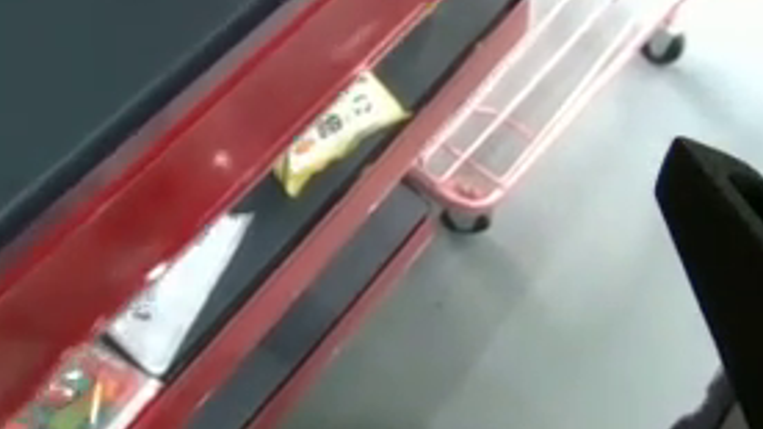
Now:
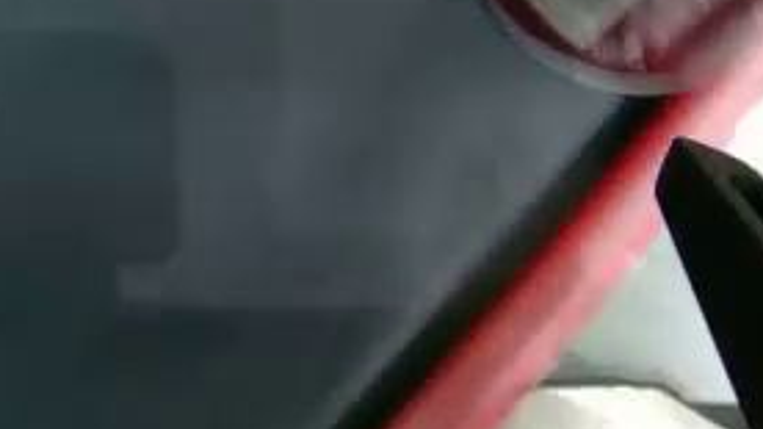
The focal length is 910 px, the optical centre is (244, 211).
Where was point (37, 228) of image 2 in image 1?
out of view
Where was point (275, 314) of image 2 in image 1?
[38, 85]
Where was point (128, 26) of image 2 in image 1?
out of view
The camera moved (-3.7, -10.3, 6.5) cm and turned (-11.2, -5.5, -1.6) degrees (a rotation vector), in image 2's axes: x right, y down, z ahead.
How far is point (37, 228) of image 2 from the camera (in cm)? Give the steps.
In image 1: out of view, so can't triangulate
Estimated depth ≈ 17.7 cm
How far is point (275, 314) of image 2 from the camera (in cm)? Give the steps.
In image 1: (38, 85)
Lens distortion: small
With the camera's turn undone = (38, 85) rotated by (11.2, 5.5, 1.6) degrees = (127, -105)
Parallax in y = -105 - 314 = -419 px
Pixels from centre = -105 - 211 = -316 px
Depth = (focal length · move down - pixels from centre · move ahead) / parallax = (910 · (-10.3) - (-316) · 6.5) / (-419) = (-9373 - (-2054)) / (-419) = -7319 / (-419) = 17.5 cm
